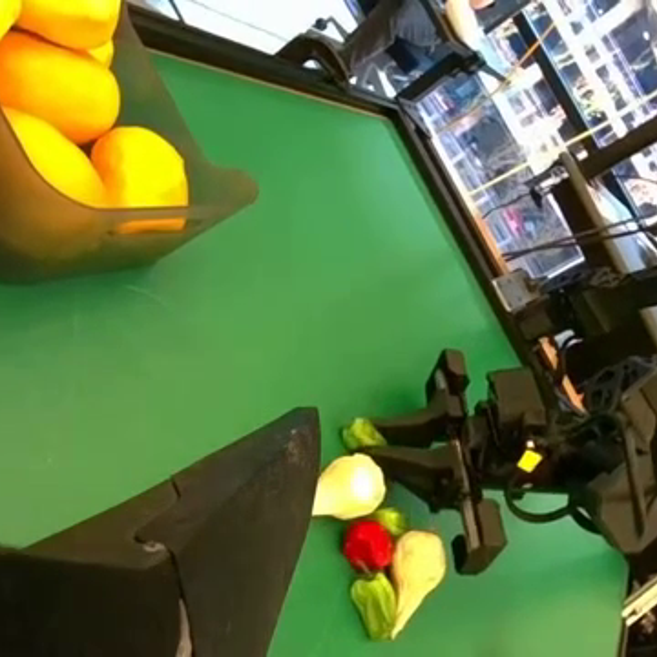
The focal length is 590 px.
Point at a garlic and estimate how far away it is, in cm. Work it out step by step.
Position in the image: (349, 486)
Opposite edges: (348, 457), (348, 519)
Size in pixels = 519 - 457 = 62 px
Physical size ≈ 3.8 cm
Depth = focal length · physical size / size in pixels = 590 · 3.8 / 62 = 36.2 cm
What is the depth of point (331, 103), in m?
0.677
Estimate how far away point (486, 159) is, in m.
3.316
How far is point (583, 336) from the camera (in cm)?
80.0
